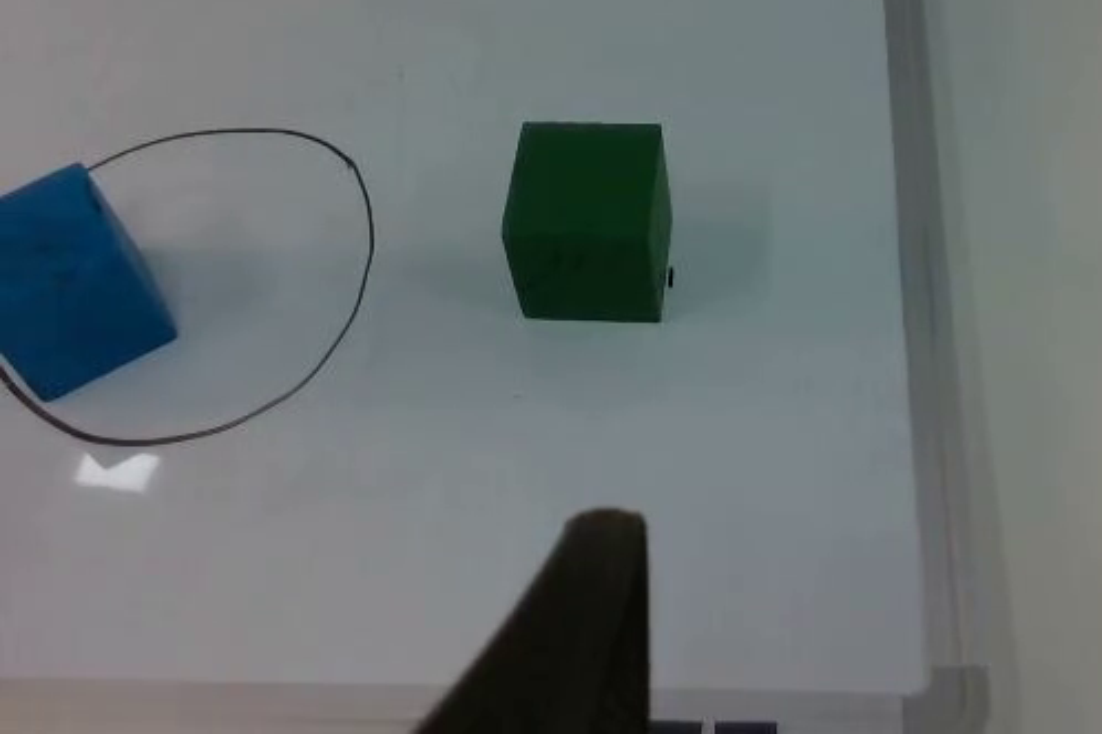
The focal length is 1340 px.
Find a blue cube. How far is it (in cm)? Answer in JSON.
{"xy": [80, 301], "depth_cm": 44.0}
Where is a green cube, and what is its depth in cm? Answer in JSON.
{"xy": [587, 219], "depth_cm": 43.3}
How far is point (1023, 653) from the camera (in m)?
0.387
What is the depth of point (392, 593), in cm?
41.0
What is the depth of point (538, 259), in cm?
44.2
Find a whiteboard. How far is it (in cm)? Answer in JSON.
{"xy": [346, 540], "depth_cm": 42.2}
